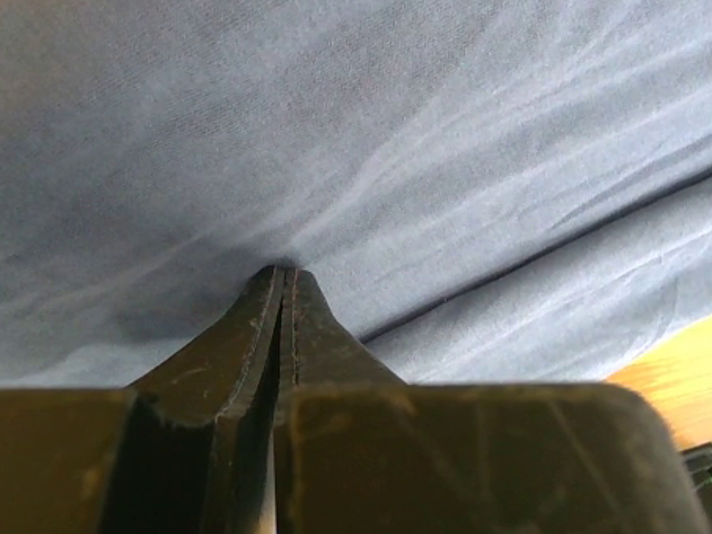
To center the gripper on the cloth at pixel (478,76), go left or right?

right

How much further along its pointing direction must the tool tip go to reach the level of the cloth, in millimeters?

24 millimeters

